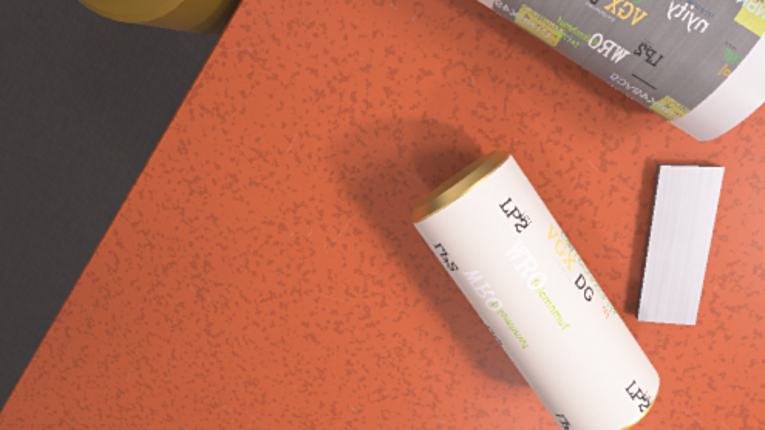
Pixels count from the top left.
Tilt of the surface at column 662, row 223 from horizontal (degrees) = 0
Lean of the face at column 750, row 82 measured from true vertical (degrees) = 73
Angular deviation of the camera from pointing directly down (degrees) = 20
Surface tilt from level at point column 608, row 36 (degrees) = 40
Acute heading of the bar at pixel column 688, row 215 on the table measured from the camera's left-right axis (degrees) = 89
